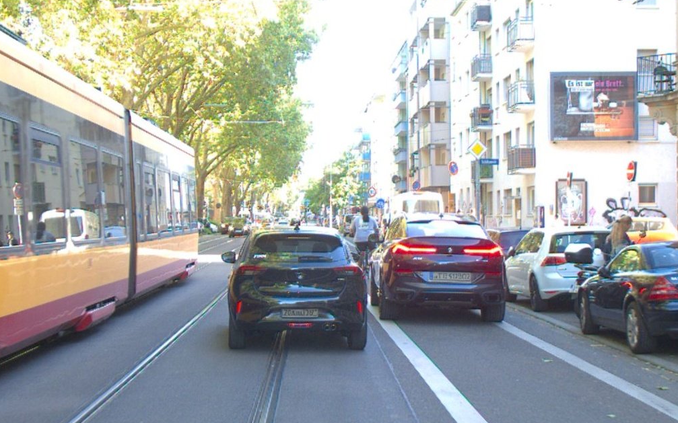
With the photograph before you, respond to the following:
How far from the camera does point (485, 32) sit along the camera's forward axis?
6122 centimetres

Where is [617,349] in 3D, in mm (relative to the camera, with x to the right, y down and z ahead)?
(3555, 1675, 13923)

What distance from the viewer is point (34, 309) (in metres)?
11.0

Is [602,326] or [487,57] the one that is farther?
[487,57]

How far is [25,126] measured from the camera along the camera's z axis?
11038 mm

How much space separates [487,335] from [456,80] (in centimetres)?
5720

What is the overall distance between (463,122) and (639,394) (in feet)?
194

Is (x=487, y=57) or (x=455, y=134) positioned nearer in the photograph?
(x=487, y=57)

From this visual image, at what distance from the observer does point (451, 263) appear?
16.6 m

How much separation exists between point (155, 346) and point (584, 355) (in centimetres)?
527

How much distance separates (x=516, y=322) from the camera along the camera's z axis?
1743cm

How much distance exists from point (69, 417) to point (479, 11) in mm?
52836

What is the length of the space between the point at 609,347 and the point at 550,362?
212 cm

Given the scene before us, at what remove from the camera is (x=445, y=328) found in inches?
642

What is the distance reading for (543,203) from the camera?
1849 inches

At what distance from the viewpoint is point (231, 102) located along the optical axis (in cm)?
7982

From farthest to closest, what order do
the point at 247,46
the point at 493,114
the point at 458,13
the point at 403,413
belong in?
the point at 458,13 → the point at 493,114 → the point at 247,46 → the point at 403,413

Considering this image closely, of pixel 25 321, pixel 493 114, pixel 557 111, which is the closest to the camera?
pixel 25 321

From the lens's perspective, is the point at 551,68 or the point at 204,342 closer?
the point at 204,342

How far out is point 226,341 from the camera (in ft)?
45.4

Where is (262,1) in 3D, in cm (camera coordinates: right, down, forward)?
(-322, -847, 4593)

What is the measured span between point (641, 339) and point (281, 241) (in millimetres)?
4517

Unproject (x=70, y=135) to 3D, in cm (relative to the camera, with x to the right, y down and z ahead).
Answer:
(-315, -85, 1270)
